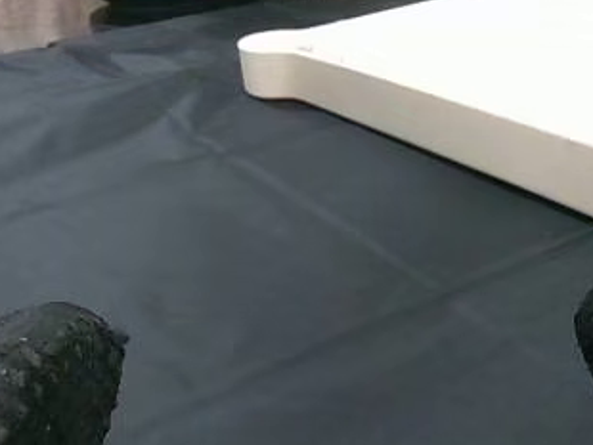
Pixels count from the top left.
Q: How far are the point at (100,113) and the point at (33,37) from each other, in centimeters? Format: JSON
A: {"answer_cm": 69.6}
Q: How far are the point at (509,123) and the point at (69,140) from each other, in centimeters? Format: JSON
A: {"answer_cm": 27.6}
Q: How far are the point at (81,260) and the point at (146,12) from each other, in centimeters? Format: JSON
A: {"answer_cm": 66.4}
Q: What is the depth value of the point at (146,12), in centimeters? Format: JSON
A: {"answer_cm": 95.1}
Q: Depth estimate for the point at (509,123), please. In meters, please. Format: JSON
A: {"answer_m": 0.388}
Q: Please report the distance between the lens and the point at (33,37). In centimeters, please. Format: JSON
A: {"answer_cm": 116.3}
